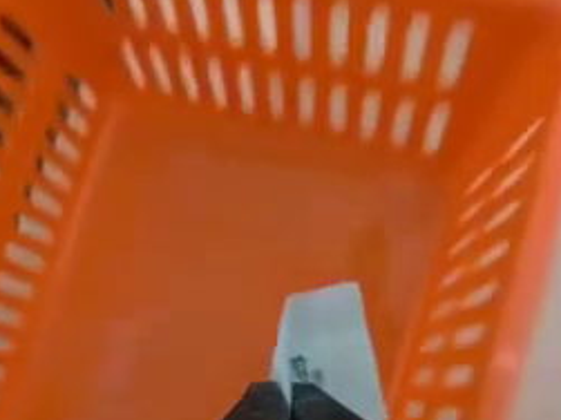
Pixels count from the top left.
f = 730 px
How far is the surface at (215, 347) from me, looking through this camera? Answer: 15.6 cm
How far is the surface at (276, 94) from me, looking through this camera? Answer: 15.4 cm
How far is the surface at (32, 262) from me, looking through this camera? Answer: 15.7 cm
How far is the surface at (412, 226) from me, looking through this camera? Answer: 15.7 cm
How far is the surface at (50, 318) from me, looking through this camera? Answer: 16.1 cm
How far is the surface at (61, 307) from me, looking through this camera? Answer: 16.2 cm
